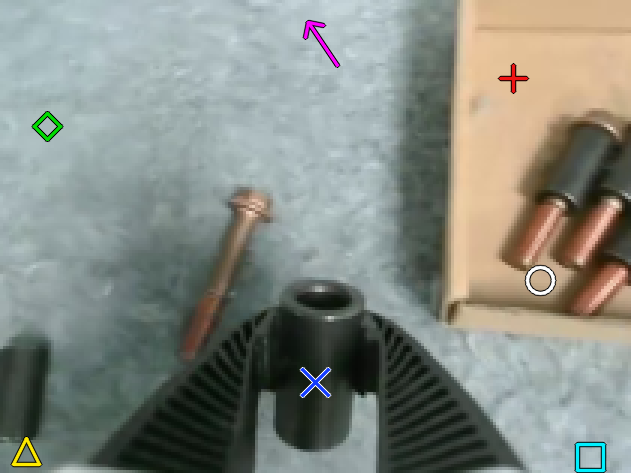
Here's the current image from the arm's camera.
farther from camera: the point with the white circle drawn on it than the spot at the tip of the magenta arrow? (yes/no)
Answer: no
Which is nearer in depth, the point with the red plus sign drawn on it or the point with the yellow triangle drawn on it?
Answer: the point with the yellow triangle drawn on it
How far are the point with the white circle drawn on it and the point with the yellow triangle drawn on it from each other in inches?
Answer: about 8.3 inches
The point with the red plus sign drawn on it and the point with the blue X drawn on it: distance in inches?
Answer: about 7.5 inches
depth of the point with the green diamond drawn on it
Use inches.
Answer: about 10.5 inches
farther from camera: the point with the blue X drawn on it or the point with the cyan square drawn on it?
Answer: the point with the cyan square drawn on it
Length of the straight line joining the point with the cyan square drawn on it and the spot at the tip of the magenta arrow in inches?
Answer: about 9.2 inches
